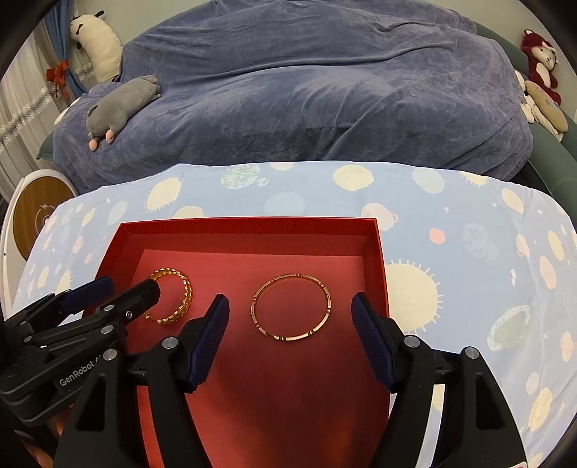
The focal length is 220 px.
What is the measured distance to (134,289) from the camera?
0.378 feet

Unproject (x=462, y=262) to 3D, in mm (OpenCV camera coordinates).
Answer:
(166, 19, 167)

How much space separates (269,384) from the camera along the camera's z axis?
13.6 cm

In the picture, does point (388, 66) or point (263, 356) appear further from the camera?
point (388, 66)

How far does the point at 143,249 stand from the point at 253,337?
16.4cm

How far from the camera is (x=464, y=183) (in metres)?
0.223

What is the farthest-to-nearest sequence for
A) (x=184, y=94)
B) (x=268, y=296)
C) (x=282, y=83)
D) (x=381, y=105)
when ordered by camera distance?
(x=184, y=94), (x=282, y=83), (x=381, y=105), (x=268, y=296)

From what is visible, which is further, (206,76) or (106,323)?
(206,76)

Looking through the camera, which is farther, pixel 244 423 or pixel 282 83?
pixel 282 83

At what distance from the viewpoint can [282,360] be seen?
146 mm

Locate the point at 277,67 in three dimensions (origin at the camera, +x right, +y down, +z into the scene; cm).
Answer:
(-5.4, -73.9, 73.1)

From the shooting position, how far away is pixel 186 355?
68 mm

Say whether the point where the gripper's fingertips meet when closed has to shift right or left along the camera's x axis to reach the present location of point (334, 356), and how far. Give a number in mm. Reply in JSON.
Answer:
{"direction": "right", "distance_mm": 30}

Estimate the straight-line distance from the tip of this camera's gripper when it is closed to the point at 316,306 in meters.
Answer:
0.043

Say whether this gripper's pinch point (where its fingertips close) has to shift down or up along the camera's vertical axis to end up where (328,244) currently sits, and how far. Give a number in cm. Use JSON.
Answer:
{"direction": "up", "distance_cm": 3.5}

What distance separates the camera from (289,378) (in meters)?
0.137

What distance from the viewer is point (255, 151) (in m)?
0.656

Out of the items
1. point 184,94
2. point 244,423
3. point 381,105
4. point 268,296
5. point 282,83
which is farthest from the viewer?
point 184,94

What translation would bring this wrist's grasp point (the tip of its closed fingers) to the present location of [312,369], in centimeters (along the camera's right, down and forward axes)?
(1.5, 5.3, 1.0)

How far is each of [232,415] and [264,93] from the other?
2.408ft

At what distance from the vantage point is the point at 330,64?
70.1cm

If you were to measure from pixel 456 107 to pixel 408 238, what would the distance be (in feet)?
2.246

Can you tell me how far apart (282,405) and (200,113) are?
76.0 cm

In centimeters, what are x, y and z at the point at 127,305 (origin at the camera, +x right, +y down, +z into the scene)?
(-9.5, 3.7, 10.2)

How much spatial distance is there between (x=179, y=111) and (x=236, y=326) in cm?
78.9

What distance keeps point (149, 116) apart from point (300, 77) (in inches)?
23.12

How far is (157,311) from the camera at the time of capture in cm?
17.5
